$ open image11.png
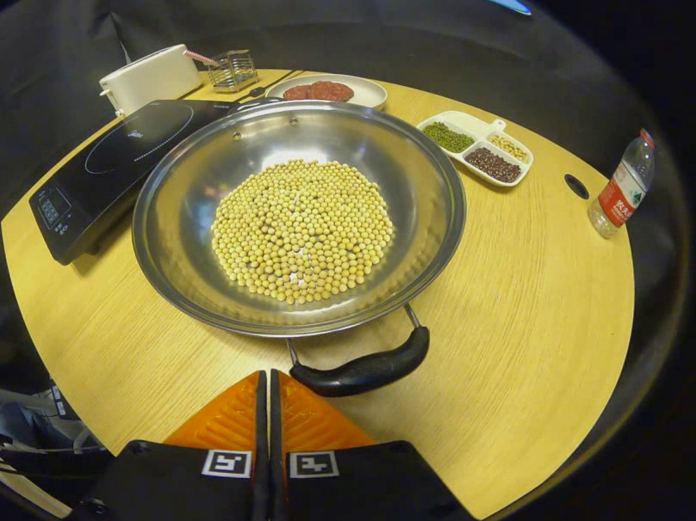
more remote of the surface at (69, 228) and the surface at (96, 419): surface at (69, 228)
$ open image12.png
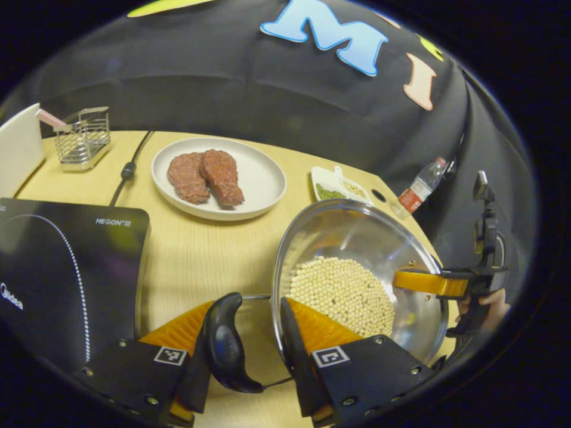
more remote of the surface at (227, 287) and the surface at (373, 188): surface at (373, 188)
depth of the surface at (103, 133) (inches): 7
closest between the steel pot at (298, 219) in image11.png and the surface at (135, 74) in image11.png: steel pot at (298, 219) in image11.png
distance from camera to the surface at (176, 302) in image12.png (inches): 5
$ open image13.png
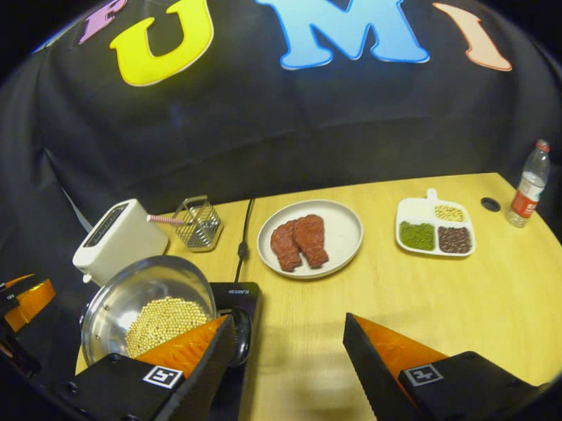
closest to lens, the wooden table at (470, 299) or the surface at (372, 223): wooden table at (470, 299)
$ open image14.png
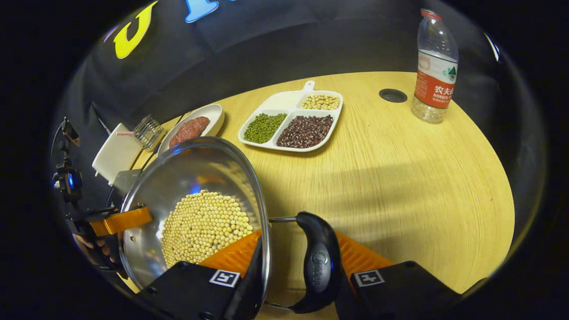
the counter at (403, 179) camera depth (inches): 6
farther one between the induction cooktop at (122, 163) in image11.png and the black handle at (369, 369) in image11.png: induction cooktop
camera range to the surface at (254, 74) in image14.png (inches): 16
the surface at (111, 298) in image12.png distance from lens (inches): 3
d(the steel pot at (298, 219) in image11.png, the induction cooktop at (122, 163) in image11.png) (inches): 10
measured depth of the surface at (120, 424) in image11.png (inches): 6
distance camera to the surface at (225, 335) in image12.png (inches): 3
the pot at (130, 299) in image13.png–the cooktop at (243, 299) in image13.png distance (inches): 8
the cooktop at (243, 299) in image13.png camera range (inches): 12
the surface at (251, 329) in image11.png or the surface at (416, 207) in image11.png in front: surface at (251, 329) in image11.png
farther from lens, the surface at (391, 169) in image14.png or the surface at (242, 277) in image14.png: surface at (391, 169) in image14.png
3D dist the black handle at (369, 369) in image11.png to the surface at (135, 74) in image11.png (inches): 27
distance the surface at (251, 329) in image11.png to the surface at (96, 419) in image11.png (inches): 9
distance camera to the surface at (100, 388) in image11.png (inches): 6
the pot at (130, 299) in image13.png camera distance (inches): 11
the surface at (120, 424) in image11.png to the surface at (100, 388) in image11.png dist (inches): 2
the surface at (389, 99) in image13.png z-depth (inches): 16
